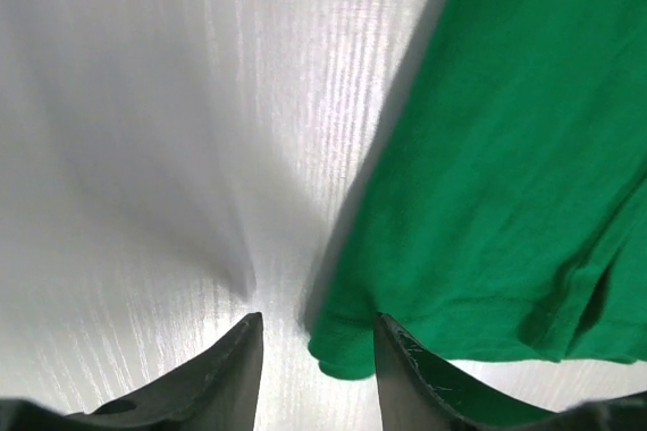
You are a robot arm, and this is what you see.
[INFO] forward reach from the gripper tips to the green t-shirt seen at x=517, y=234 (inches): 0.9
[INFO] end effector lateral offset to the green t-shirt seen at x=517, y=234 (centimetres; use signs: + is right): 6.8
